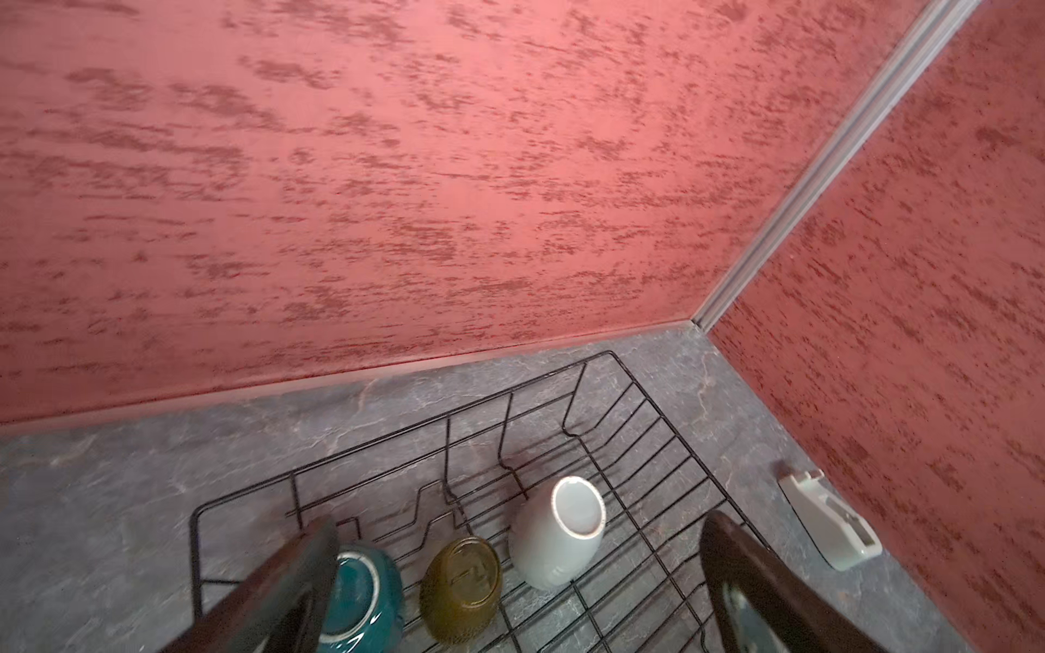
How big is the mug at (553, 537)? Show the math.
True size ≈ 11.8 cm
Edges: (525, 582), (589, 482)
Size in pixels = √((589 − 525)² + (582 − 482)²) = 119 px
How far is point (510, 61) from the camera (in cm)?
32.3
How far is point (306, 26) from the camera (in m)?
0.259
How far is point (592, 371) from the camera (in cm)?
63.4
